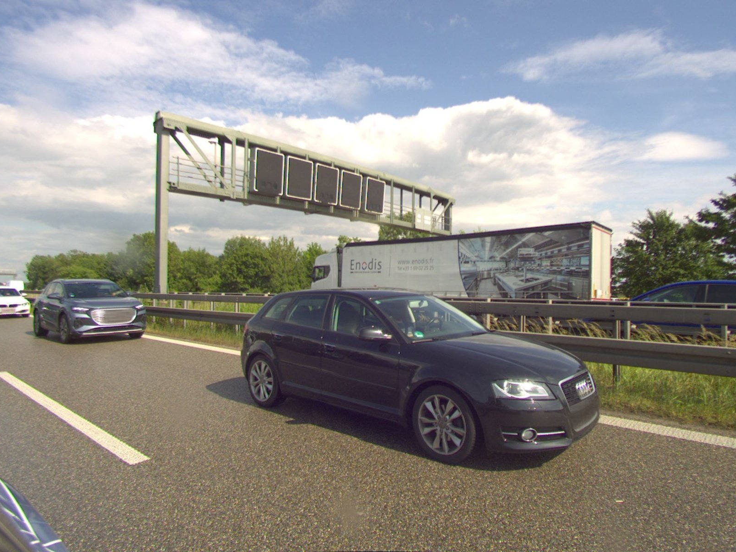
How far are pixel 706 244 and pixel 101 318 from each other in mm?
36688

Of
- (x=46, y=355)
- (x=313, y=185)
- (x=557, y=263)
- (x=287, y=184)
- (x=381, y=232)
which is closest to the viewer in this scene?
(x=46, y=355)

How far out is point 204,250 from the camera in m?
70.6

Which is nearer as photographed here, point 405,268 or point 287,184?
point 287,184

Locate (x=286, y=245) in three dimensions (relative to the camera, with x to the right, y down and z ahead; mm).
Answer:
(-9729, -3513, 55278)

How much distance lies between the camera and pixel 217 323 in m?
12.1

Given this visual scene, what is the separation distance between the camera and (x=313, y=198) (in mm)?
22446

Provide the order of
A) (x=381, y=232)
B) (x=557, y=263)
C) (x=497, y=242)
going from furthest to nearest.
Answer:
(x=381, y=232) → (x=497, y=242) → (x=557, y=263)

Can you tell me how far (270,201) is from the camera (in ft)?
69.4

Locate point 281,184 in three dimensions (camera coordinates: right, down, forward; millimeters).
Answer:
(-3874, -4000, 20675)

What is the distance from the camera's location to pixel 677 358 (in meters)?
5.16

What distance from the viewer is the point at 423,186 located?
1181 inches

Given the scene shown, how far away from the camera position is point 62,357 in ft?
31.5

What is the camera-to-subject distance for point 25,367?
8325 mm

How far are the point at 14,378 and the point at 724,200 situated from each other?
32.2 m

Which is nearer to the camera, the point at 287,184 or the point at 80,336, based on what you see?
the point at 80,336

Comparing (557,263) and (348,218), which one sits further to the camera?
(348,218)

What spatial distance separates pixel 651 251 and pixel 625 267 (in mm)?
937

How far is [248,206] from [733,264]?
26.7 meters

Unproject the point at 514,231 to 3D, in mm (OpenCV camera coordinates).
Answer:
(6157, -1821, 19038)

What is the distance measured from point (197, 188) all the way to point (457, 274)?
38.4 ft

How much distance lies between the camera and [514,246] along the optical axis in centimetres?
1917

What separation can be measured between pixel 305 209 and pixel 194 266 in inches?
2003
